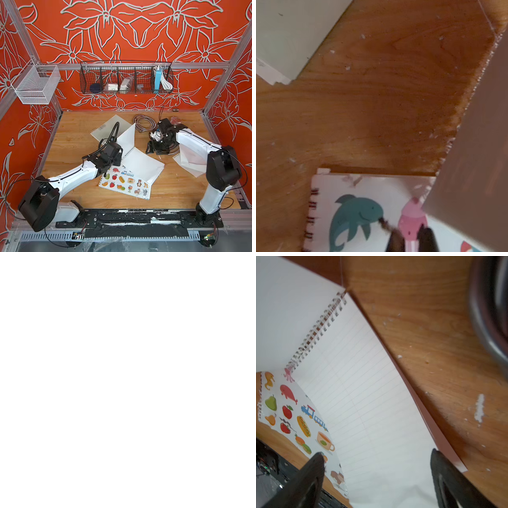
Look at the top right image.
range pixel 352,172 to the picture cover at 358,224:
32 millimetres
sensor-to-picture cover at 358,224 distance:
183 millimetres
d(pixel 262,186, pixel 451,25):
183 millimetres
